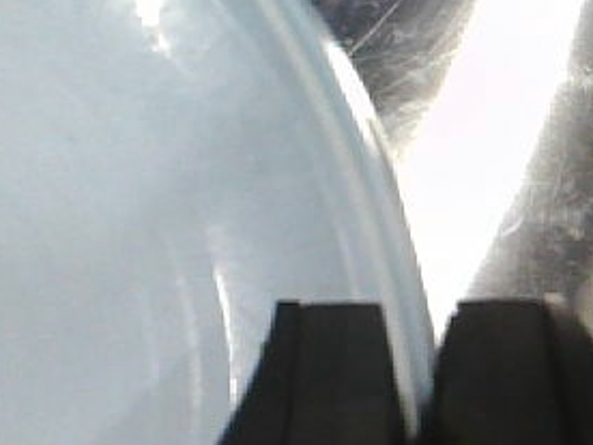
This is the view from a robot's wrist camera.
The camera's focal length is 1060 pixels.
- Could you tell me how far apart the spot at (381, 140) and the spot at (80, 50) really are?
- 0.062 m.
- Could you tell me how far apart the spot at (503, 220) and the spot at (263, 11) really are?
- 0.295 m.
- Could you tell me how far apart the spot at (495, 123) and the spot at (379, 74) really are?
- 0.060 m.
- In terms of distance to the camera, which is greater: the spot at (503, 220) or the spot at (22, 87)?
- The spot at (503, 220).
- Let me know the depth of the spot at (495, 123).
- 0.426 m.
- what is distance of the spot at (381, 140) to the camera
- 0.119 m.
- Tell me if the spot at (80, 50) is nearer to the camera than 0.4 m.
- Yes.
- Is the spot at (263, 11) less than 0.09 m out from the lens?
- No.
